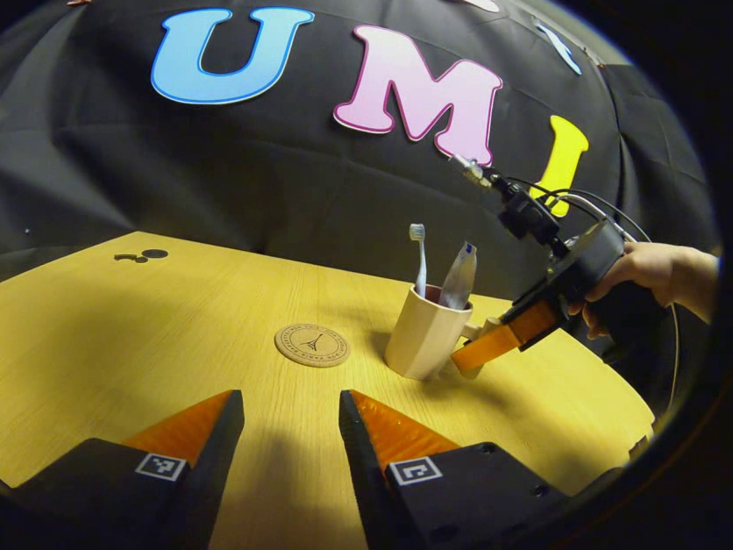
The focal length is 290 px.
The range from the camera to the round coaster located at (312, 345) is 30.9cm.
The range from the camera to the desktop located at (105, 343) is 18.1cm.
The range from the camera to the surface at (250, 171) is 46.7cm.
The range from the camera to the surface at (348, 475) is 15.6cm.
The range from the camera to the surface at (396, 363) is 30.2cm.
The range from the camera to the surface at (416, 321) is 28.4cm.
